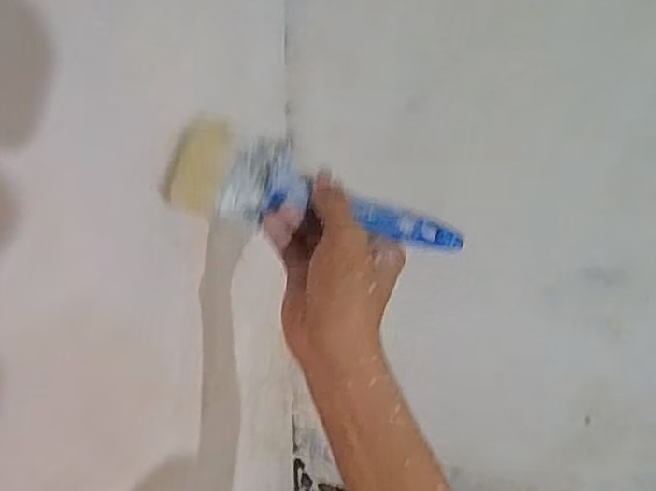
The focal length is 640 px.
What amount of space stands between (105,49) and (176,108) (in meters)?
0.091

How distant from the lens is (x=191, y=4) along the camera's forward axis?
0.407m

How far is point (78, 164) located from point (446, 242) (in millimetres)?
235

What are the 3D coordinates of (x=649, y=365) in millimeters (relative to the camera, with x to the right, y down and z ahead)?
(397, 151, 820)

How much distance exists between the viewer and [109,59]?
333mm

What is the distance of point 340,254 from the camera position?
0.385 m

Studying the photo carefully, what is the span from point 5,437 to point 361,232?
8.96 inches

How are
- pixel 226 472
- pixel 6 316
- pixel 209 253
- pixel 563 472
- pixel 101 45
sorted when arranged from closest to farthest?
pixel 6 316, pixel 101 45, pixel 209 253, pixel 226 472, pixel 563 472

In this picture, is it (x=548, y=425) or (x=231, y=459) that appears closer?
(x=231, y=459)

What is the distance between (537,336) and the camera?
77.5cm

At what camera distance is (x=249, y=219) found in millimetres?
398

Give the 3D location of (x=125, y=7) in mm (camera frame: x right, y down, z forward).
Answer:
(-108, -126, 338)

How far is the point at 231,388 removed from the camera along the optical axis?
695 mm

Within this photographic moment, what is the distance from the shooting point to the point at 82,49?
1.008ft

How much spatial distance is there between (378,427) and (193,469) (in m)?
0.335

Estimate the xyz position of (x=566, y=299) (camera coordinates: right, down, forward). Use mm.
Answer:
(267, 62, 743)

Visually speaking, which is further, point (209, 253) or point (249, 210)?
point (209, 253)

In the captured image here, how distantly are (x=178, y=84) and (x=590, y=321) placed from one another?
0.549 m

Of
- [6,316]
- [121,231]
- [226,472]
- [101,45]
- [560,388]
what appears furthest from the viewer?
[560,388]

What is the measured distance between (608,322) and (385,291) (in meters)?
0.452

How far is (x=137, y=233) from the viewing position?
1.311 feet

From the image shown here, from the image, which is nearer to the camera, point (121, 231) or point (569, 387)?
point (121, 231)

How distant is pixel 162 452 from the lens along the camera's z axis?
53.3cm
